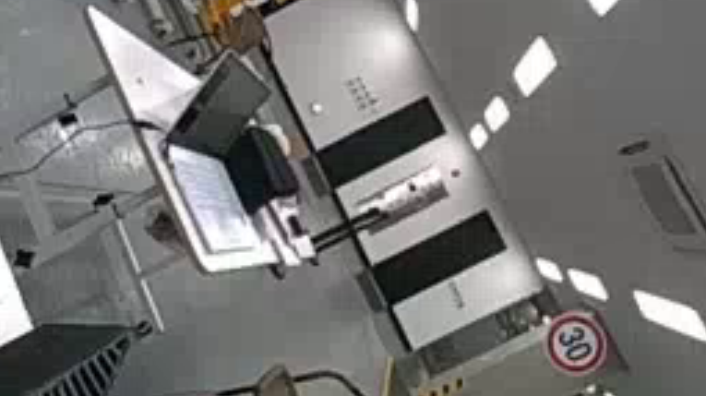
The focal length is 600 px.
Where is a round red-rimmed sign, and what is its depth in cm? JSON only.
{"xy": [574, 342], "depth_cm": 461.6}
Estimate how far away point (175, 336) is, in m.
2.665
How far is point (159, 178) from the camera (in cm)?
112.3
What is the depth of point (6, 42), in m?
2.424
